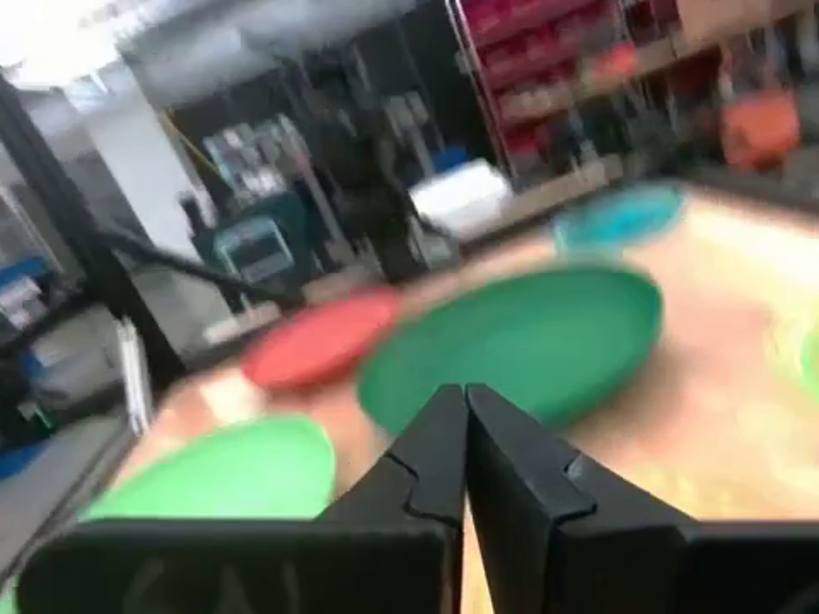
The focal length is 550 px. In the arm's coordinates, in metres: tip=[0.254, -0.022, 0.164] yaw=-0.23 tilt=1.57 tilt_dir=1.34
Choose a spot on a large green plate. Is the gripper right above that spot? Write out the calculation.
Large green plate: at (546, 335)
Going straight down, the gripper lands: below the picture
Offset right in the picture ~ 0.051 m
Offset up in the picture ~ 0.338 m
Picture right, in the arm's axes = (cos(yaw), sin(yaw)) = (cos(-0.23), sin(-0.23)) = (0.974, -0.228)
Picture up, in the arm's axes = (-sin(yaw), cos(yaw)) = (0.228, 0.974)
Move = offset right * picture right + offset up * picture up = 0.051 * (0.974, -0.228) + 0.338 * (0.228, 0.974) = (0.127, 0.318) m
Target = tip + move = (0.254, -0.022) + (0.127, 0.318) = (0.381, 0.296) m
Length of the move = sqrt(0.127**2 + 0.318**2) = 0.342 m
Lined up (within 0.02 m)? 0.342 >= 0.02, so no
